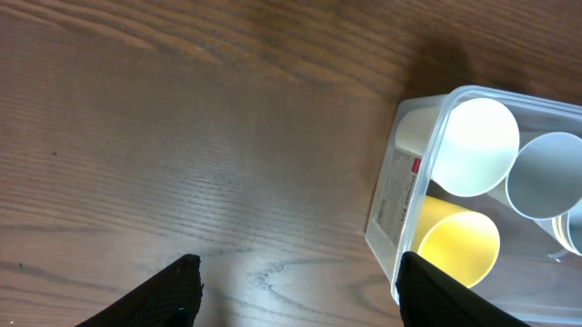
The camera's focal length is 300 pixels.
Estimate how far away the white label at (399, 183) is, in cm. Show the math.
Physical span ~ 7.7 cm
Endpoints: (387, 235), (407, 153)
Span in pixels = sqrt((407 - 387)**2 + (235 - 153)**2) = 84 px
Distance from the camera = focal length * physical span / span in pixels = 300 * 7.7 / 84 = 27.5 cm
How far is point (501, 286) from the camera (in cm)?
37.6
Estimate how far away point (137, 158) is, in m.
0.283
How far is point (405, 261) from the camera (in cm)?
8.5
